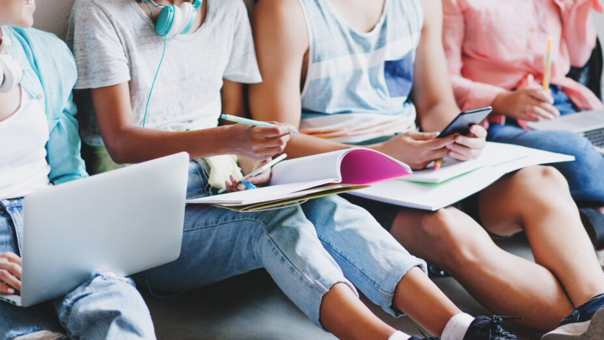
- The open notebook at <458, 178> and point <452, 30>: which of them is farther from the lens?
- point <452, 30>
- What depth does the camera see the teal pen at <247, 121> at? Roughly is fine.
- 174 centimetres
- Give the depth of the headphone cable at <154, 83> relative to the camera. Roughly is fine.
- 200 centimetres
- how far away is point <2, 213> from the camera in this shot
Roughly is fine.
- 173 centimetres
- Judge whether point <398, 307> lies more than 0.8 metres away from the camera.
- yes
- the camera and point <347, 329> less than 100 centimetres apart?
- no
